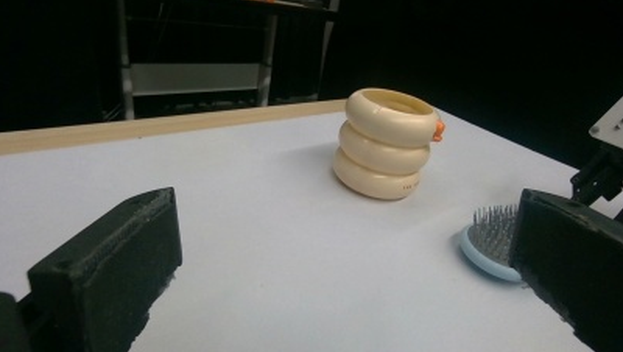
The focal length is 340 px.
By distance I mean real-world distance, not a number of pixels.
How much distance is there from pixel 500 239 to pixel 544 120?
115.5cm

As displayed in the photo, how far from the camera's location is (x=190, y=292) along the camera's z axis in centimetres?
22.8

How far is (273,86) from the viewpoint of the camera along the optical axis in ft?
7.920

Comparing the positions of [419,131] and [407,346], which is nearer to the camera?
[407,346]

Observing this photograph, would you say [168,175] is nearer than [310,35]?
Yes

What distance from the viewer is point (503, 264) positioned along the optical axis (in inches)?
11.34

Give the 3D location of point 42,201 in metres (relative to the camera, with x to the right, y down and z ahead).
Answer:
(-0.219, 0.021, 0.275)

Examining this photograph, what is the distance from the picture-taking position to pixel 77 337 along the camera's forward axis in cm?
5.5

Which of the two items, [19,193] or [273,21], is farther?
[273,21]

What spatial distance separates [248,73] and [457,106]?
1.109 meters

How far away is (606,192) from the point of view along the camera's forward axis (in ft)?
1.086

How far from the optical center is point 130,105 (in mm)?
1518

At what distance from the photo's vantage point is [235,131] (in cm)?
45.5

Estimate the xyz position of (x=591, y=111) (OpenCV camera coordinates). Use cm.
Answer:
(93.6, -21.7, 111.5)

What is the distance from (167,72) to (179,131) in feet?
4.480

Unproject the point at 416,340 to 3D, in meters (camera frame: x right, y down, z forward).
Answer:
(0.072, 0.112, 0.229)

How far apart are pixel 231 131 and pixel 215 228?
0.644 ft

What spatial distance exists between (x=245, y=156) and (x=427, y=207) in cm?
21.9

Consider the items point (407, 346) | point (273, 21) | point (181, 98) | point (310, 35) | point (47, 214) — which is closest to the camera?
point (407, 346)

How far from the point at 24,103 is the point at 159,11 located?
701mm

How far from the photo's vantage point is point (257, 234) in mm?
291

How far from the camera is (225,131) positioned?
448mm

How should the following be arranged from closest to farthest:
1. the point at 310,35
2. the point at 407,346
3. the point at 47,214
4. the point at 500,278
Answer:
1. the point at 407,346
2. the point at 47,214
3. the point at 500,278
4. the point at 310,35
